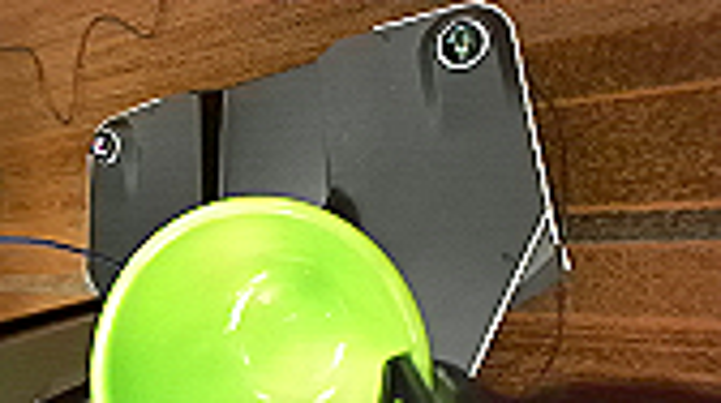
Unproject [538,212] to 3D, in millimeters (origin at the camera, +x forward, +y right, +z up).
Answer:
(379, 175, -10)

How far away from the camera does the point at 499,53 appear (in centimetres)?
40.8

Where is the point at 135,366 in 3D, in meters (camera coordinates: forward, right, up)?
(0.143, -0.083, -0.061)

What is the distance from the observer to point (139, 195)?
60.9 cm

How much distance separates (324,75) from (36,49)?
1123 mm

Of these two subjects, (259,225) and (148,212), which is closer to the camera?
(259,225)

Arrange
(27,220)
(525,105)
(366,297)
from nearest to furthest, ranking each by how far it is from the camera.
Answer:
1. (366,297)
2. (525,105)
3. (27,220)

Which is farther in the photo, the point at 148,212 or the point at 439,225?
the point at 148,212

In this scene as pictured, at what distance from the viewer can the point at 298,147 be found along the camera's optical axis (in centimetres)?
53.8

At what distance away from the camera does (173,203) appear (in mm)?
579

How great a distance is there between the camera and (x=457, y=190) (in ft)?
1.344

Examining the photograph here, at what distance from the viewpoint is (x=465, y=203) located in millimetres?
404

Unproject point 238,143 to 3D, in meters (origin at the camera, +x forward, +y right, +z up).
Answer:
(0.590, -0.184, 0.088)

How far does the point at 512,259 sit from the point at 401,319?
26.1 centimetres

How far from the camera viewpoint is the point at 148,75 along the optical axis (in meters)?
0.909

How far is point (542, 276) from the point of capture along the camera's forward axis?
379 mm

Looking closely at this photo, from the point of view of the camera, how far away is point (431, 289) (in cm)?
40.1

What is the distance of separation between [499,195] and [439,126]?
9.8 cm

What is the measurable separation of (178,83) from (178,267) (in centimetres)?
89.3

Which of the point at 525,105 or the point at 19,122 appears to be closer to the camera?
the point at 525,105

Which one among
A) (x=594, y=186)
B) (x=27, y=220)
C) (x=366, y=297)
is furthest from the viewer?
(x=27, y=220)

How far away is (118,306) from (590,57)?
1.958 ft

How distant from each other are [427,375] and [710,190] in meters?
0.594
